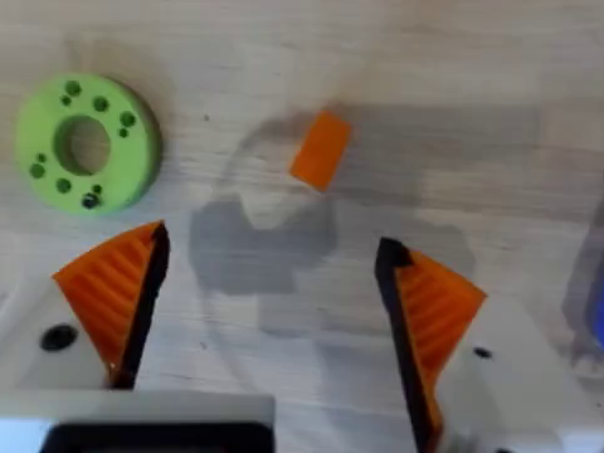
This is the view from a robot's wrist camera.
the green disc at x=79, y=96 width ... 9.1 centimeters
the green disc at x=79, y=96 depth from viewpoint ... 28.4 centimeters
